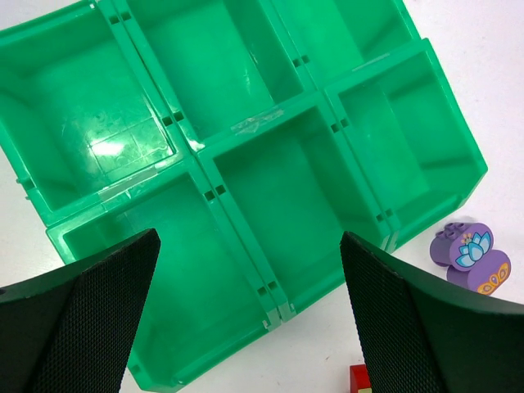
What's the depth to the small red plastic brick at pixel (359, 378)?
A. 34 cm B. 17 cm
A. 34 cm
What's the lateral misalignment of the small red plastic brick at pixel (359, 378) relative to the jaws?
A. left by 11 cm B. right by 11 cm
B. right by 11 cm
